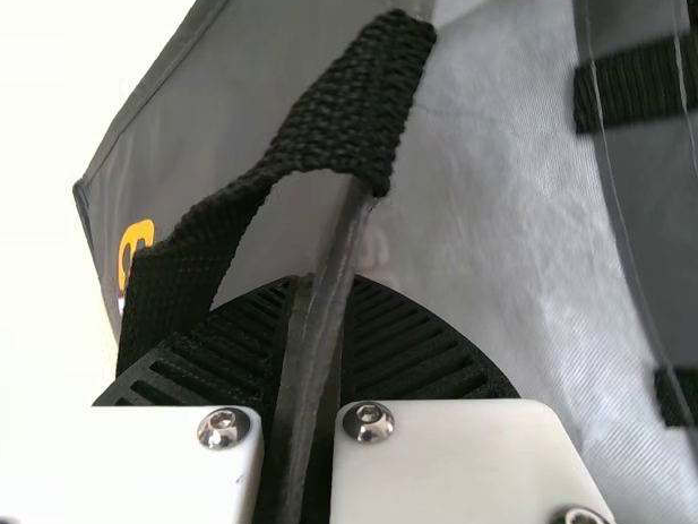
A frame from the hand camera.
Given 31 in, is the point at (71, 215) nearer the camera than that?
Yes.

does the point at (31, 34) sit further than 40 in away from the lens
No.

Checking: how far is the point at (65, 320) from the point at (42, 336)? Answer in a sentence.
The point at (65, 320) and the point at (42, 336) sit about 0.8 in from each other.

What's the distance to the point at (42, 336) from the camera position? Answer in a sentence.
The photo places the point at (42, 336) at a depth of 14.7 in.

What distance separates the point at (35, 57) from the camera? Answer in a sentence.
From where the picture was taken, the point at (35, 57) is about 16.3 in away.

